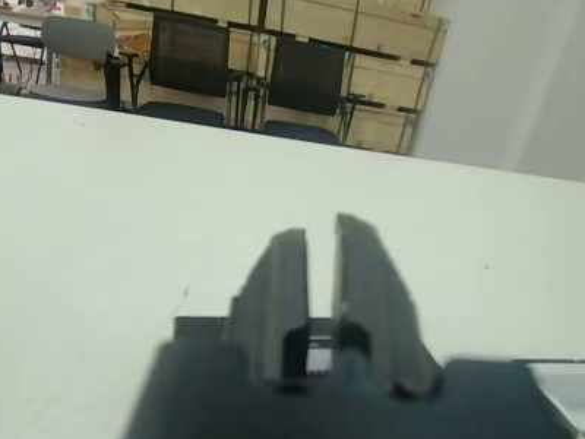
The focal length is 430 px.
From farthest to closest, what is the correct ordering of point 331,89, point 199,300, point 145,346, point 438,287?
point 331,89, point 438,287, point 199,300, point 145,346

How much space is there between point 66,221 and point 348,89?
2.373 metres

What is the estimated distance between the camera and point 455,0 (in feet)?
7.811

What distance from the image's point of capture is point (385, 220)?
0.411 m

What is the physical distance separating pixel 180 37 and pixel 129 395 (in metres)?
2.330

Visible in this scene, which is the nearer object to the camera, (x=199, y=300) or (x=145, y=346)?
(x=145, y=346)

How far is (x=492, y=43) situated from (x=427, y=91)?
40.2cm

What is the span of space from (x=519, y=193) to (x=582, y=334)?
0.373 m

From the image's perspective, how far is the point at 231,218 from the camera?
0.353 metres

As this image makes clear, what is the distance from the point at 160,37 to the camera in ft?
7.366

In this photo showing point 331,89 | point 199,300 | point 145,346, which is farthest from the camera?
point 331,89

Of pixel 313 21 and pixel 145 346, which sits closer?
pixel 145 346

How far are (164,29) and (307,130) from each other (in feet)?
2.728

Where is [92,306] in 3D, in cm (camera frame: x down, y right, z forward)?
(4.4, -10.0, 22.0)

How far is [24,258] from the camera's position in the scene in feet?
0.833

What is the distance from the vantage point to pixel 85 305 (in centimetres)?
22.0

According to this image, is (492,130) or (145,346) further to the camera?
(492,130)

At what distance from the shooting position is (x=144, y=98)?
7.562ft

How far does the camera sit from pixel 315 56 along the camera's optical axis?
7.595 ft

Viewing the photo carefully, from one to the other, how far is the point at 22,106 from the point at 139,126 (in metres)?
0.148

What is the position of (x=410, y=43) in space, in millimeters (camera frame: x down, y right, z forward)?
(-956, 646, 2458)

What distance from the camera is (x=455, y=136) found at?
2549 millimetres

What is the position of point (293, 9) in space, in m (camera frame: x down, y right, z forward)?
(-1.100, 0.009, 2.435)
